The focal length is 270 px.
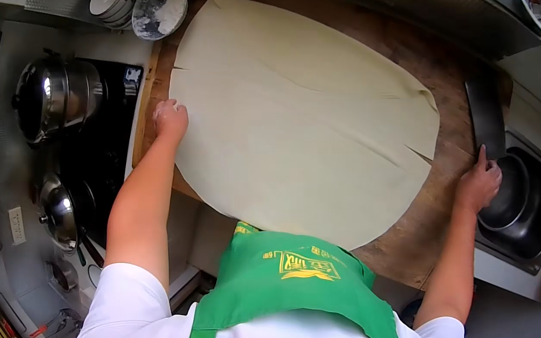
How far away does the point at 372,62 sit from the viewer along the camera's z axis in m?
0.51

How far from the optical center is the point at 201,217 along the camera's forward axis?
170.2 centimetres

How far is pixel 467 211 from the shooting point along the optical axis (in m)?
0.44

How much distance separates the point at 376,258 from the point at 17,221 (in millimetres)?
1427

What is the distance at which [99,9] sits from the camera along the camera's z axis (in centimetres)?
56.3

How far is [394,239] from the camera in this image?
0.60 m

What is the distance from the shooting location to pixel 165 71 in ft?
2.21

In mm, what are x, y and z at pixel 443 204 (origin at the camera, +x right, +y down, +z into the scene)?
(427, 82, 548)

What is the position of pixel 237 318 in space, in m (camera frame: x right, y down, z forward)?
(-0.029, 0.146, 0.231)

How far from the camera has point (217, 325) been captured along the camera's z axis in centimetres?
22.6

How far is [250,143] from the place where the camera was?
62.3 centimetres

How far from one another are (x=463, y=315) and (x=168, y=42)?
0.93 meters

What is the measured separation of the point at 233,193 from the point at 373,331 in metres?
0.50

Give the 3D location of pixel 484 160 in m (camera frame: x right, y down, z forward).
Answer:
(0.487, -0.022, 0.458)

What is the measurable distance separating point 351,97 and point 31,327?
58.60 inches

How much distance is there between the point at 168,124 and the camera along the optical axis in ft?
1.80
